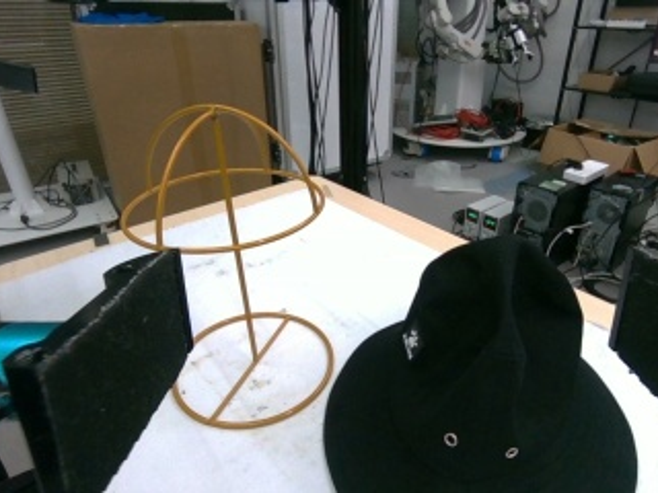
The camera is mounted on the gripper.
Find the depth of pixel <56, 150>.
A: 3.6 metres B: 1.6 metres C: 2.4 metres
C: 2.4 metres
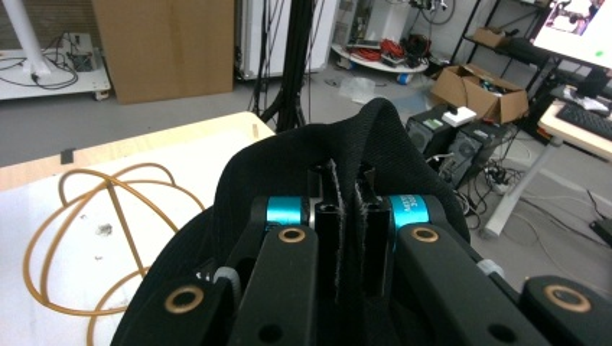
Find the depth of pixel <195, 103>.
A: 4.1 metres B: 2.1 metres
B: 2.1 metres
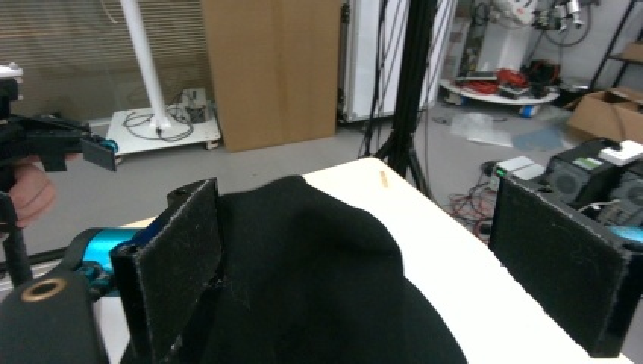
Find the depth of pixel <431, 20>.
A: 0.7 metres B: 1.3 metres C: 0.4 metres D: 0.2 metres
B: 1.3 metres
